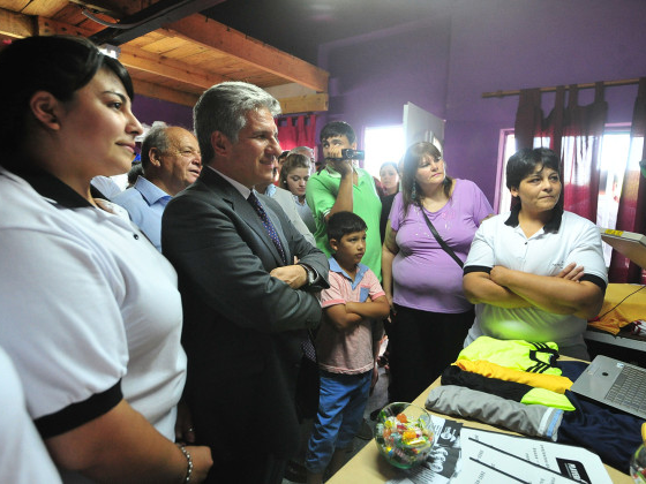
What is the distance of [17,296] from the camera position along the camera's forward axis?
522 mm

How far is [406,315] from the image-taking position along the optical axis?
2015 mm

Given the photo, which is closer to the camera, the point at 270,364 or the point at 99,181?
the point at 270,364

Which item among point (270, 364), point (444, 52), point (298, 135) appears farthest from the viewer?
point (298, 135)

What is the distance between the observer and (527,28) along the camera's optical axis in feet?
12.6

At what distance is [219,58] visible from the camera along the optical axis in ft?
15.6

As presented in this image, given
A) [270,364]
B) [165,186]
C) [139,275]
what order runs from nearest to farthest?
[139,275]
[270,364]
[165,186]

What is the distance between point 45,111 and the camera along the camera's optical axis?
645mm

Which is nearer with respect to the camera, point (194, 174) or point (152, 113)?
point (194, 174)

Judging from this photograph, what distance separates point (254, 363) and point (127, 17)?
3411 mm

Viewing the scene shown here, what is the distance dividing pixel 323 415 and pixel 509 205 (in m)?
3.44

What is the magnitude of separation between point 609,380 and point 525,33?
4050 millimetres

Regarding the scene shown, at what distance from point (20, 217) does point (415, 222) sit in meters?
1.76

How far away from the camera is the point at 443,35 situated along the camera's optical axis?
447 centimetres

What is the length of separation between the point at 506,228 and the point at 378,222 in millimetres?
969

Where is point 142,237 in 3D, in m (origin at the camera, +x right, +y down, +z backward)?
(-0.41, -0.01, -0.84)

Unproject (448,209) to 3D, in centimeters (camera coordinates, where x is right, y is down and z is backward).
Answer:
(70, -18, -201)

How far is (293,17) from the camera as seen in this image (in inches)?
196

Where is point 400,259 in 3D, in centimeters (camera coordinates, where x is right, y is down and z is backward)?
(45, 10, -207)

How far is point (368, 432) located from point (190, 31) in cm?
404

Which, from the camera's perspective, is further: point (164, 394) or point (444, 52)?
point (444, 52)

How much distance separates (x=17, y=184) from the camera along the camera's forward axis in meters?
0.59

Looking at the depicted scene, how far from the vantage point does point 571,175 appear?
3618mm
